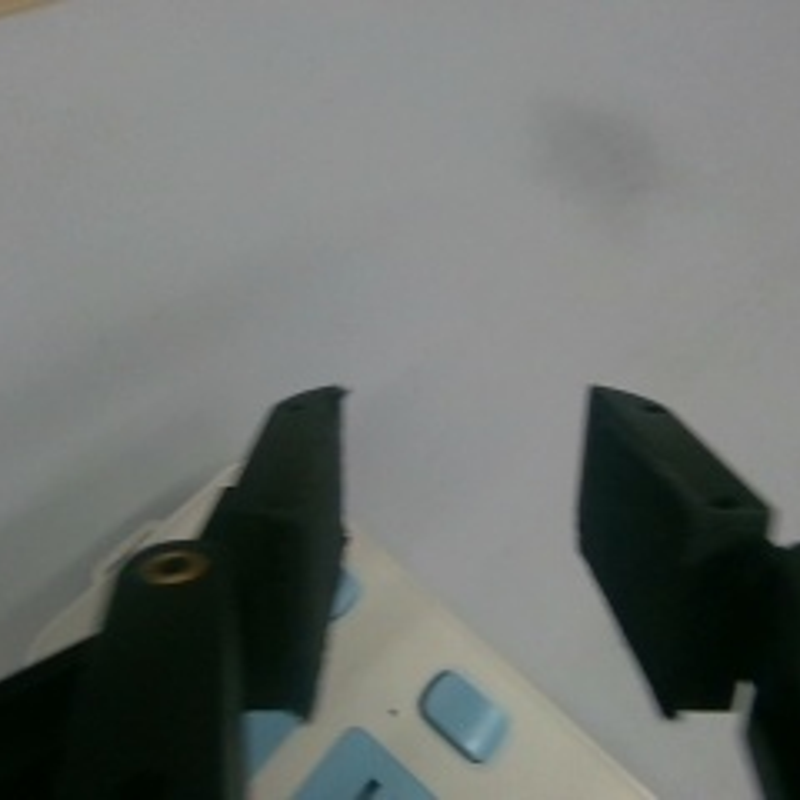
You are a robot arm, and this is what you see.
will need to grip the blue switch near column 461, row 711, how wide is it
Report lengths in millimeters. 13 mm
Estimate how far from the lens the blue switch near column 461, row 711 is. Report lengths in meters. 0.155 m
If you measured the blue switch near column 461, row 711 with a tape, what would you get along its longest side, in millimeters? 19 mm
